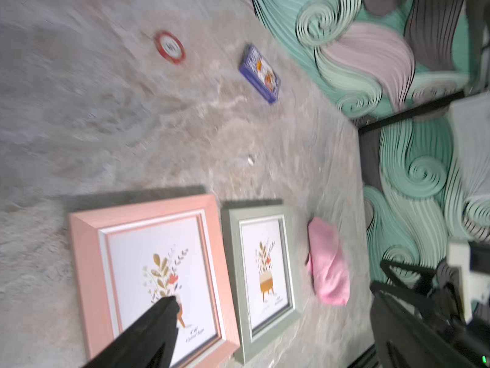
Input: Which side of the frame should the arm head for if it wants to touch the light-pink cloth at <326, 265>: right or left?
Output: Right.
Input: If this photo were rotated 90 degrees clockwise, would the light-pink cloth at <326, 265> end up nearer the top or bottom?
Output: Bottom.
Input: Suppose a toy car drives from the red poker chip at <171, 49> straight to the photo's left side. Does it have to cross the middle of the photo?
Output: No.
